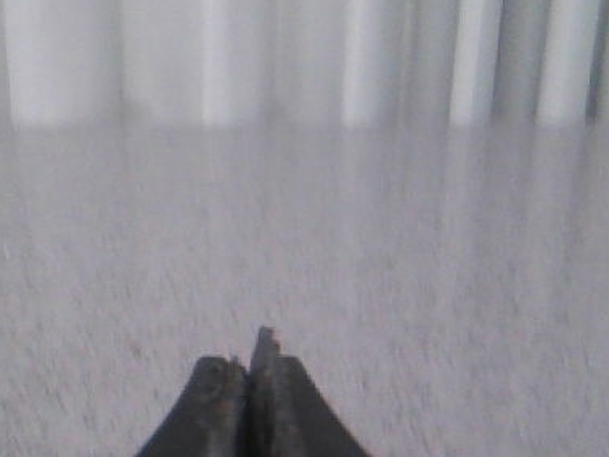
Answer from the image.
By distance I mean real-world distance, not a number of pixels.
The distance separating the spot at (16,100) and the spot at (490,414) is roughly 22.4 inches.
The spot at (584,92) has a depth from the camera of 30.6 inches.
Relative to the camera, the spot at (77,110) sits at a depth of 28.8 inches.
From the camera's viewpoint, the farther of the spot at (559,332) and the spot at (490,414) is the spot at (559,332).
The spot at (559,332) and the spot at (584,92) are 18.8 inches apart.
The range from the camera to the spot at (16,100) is 28.3 inches.
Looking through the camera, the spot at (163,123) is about 29.7 inches away.
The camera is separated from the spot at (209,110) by 29.1 inches.
